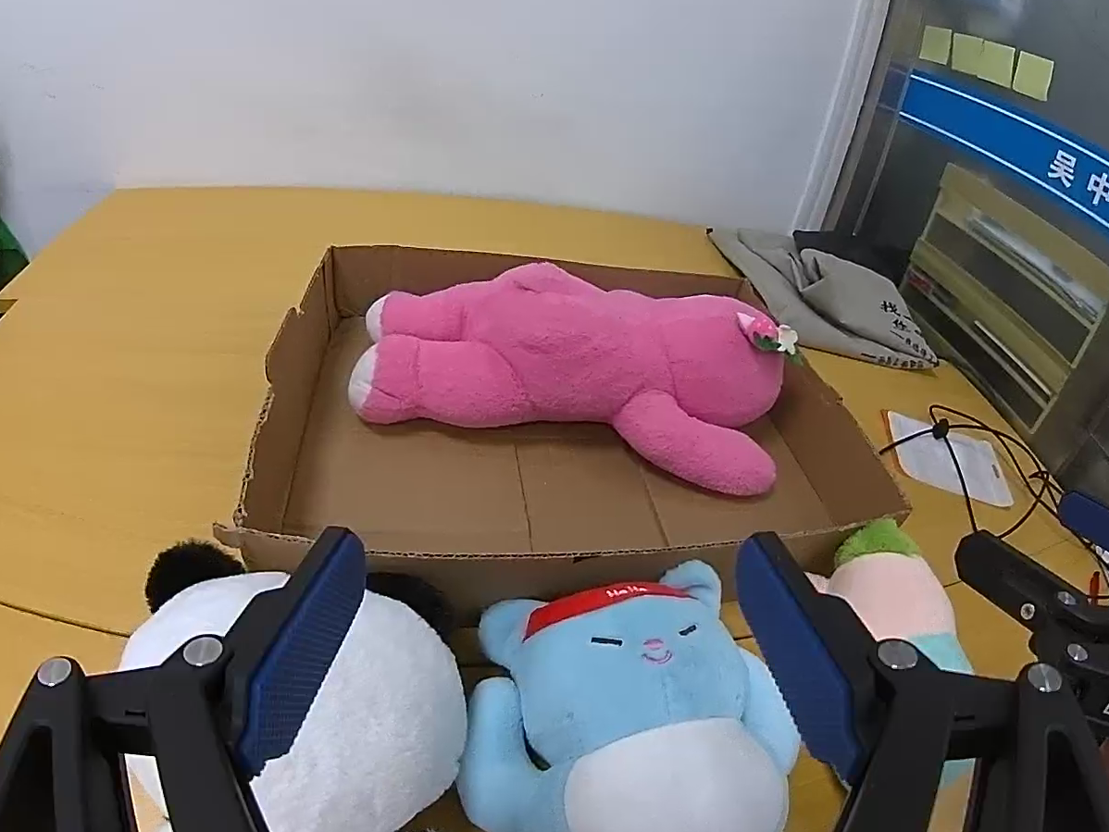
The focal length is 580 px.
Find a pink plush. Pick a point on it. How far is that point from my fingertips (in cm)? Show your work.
Where the fingertips would meet: at (547, 526), depth ~ 13.1 cm
Pink plush: at (522, 345), depth ~ 41.2 cm
Ahead = object depth - fingertip depth = 41.2 - 13.1 = 28.1 cm
Right of the fingertips ~ -1.8 cm
Down from the fingertips ~ -5.7 cm
Straight-line distance = sqrt(ahead**2 + right**2 + down**2) = sqrt(28.1**2 + (-1.8)**2 + (-5.7)**2) = 28.7 cm
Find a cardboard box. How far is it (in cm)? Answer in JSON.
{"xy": [532, 508], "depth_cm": 40.1}
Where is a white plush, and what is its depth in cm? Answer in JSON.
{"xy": [378, 747], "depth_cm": 17.1}
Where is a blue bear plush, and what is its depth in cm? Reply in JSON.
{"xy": [661, 734], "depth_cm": 20.6}
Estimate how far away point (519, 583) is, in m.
0.284
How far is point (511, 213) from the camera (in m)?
0.847
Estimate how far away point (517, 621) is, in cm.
28.3
